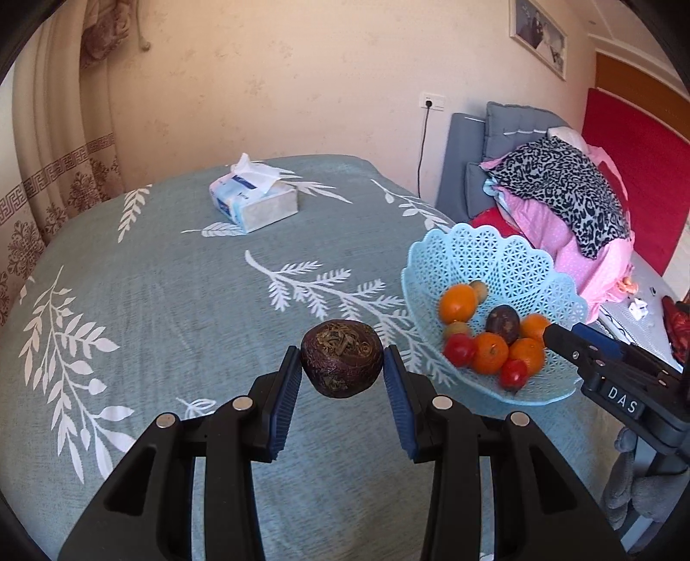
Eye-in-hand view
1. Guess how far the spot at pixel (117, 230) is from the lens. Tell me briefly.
About 335 mm.
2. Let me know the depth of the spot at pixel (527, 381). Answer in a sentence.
The spot at pixel (527, 381) sits about 188 mm away.
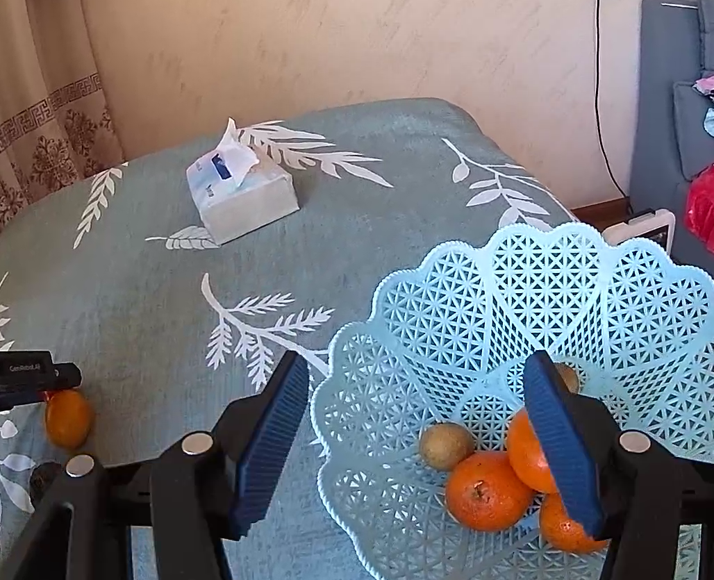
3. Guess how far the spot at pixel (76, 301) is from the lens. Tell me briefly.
About 369 mm.
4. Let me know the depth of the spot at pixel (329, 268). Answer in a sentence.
The spot at pixel (329, 268) sits about 341 mm away.
